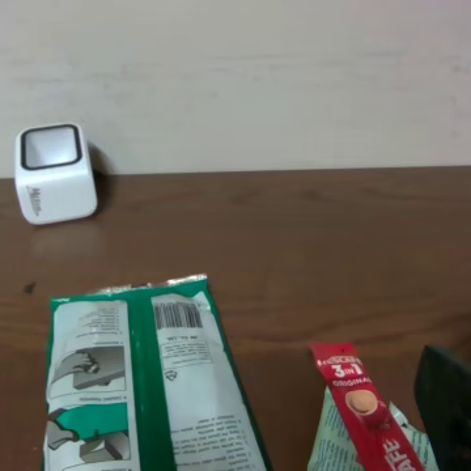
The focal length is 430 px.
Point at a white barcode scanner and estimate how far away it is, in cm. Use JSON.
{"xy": [54, 169], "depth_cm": 49.0}
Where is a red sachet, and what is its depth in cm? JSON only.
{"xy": [382, 444], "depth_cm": 21.9}
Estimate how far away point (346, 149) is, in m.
0.581
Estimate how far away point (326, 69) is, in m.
0.529
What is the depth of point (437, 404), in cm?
8.7
